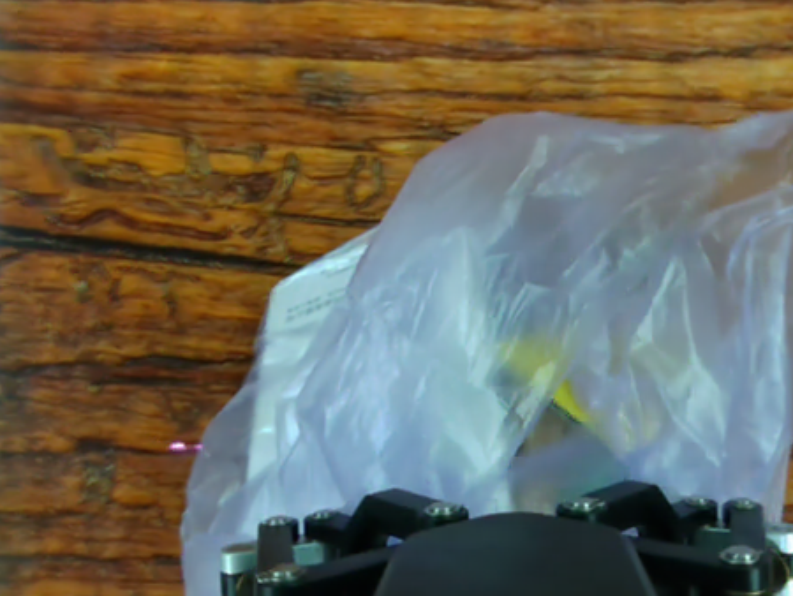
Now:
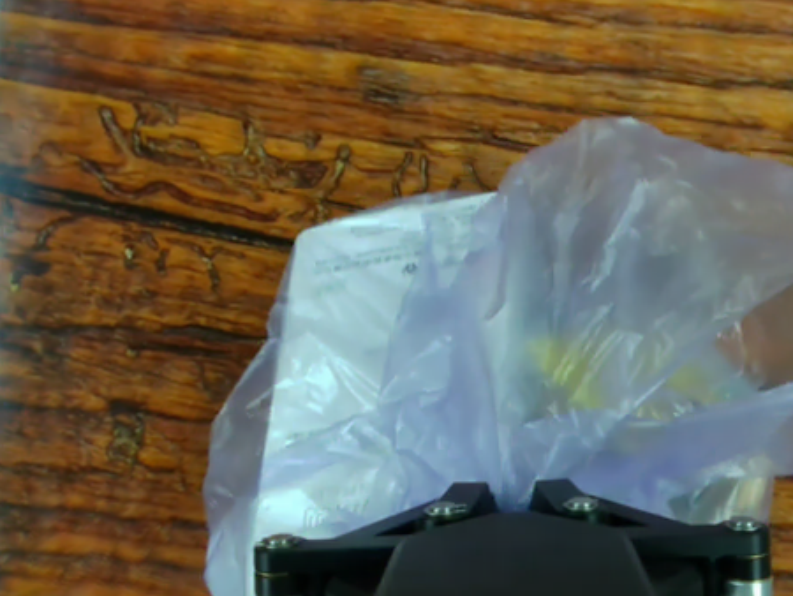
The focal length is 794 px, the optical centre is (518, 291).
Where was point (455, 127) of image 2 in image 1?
[404, 126]
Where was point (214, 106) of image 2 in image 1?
[152, 126]
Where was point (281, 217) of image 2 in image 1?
[232, 234]
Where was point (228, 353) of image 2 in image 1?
[193, 380]
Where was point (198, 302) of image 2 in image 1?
[155, 330]
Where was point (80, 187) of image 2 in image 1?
[22, 222]
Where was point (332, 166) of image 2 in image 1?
[280, 177]
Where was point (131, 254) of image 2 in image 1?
[82, 287]
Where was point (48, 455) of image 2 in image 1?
[20, 502]
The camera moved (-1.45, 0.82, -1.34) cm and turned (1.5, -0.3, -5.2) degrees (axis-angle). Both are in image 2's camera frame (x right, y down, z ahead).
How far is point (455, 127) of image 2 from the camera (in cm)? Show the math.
Same point in image 1: (404, 126)
Lens distortion: small
With the camera's turn undone = (404, 126) rotated by (-1.5, 0.3, 5.2) degrees = (423, 138)
Shift in x = 423 − 455 = -32 px
Pixels from centre = 423 − 518 = -95 px
Depth = (focal length × move right − pixels from centre × move ahead) / shift = (794 × (-1.45) − (-95) × (-1.34)) / (-32) = (-1151.3 − 127.3) / (-32) = -1278.6 / (-32) = 40.0 cm
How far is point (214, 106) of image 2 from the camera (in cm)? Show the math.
Same point in image 1: (152, 126)
Lens distortion: small
With the camera's turn undone = (152, 126) rotated by (-1.5, 0.3, 5.2) degrees = (174, 116)
Shift in x = 174 − 214 = -40 px
Pixels from centre = 174 − 518 = -344 px
Depth = (focal length × move right − pixels from centre × move ahead) / shift = (794 × (-1.45) − (-344) × (-1.34)) / (-40) = (-1151.3 − 460.96) / (-40) = -1612.26 / (-40) = 40.3 cm
